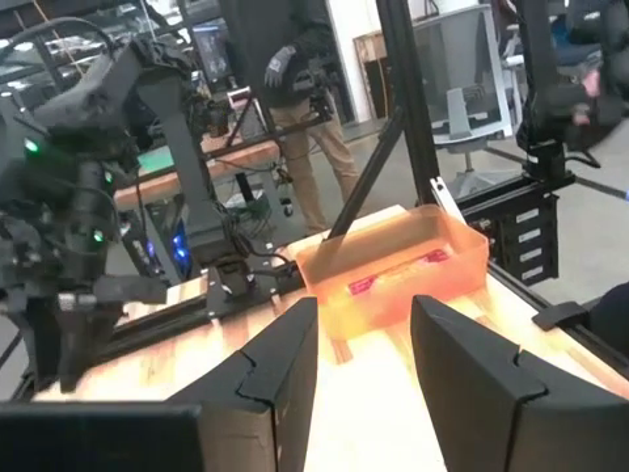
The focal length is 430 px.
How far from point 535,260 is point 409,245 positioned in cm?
28.2

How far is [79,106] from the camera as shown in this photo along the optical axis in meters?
0.405

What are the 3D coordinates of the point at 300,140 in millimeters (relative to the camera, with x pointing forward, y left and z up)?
(2175, 68, 484)

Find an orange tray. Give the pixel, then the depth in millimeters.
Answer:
(393, 268), 684 millimeters

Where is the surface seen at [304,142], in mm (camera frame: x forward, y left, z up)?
(2191, 48, 480)

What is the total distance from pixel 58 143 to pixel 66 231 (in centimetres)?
7.6

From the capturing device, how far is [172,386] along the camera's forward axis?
2.000ft

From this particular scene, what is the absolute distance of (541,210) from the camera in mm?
775

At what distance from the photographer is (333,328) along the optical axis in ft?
1.850

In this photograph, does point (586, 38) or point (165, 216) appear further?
point (586, 38)

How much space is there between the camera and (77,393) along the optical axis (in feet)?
2.187

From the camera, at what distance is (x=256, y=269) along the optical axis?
0.758m

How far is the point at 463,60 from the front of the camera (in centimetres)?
252.4

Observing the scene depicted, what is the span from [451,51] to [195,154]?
7.723 feet

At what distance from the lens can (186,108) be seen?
0.639 metres

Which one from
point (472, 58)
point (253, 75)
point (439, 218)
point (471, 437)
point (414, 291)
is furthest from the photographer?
point (472, 58)

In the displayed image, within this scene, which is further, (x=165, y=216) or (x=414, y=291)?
(x=165, y=216)

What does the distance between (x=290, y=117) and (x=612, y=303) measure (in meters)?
1.678
